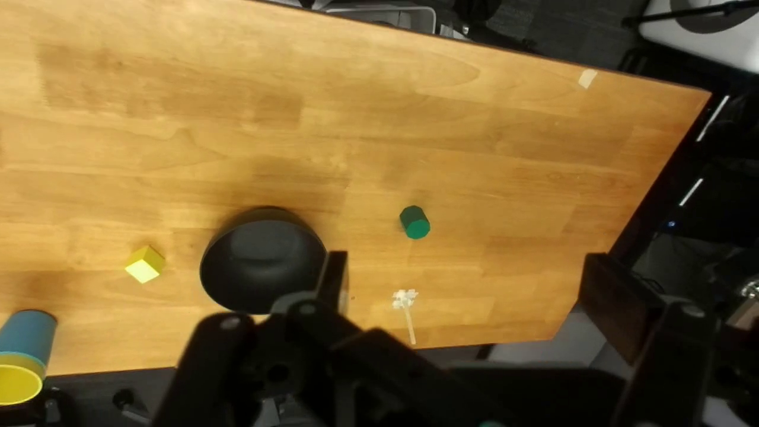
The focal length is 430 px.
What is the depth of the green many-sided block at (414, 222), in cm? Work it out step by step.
Real size ≈ 5.2 cm
Opposite edges: (408, 206), (421, 237)
Apparent size = √((421 - 408)² + (237 - 206)²) = 34 px
Depth = focal length · real size / apparent size = 430 · 5.2 / 34 = 65.8 cm
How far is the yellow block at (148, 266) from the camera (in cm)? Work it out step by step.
Real size ≈ 4.7 cm
Opposite edges: (132, 253), (158, 275)
Apparent size = √((158 - 132)² + (275 - 253)²) = 34 px
Depth = focal length · real size / apparent size = 430 · 4.7 / 34 = 59.4 cm
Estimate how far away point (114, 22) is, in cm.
44.5
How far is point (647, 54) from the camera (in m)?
1.453
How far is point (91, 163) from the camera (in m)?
0.517
